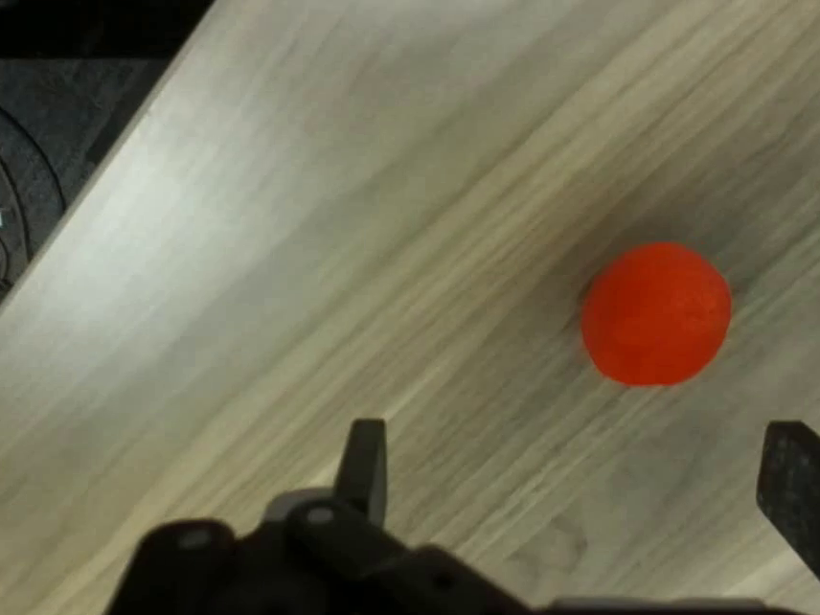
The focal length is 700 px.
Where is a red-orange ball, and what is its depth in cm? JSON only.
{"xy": [655, 313], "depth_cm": 19.7}
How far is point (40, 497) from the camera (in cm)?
28.1
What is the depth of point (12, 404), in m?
0.265
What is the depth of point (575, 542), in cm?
28.1
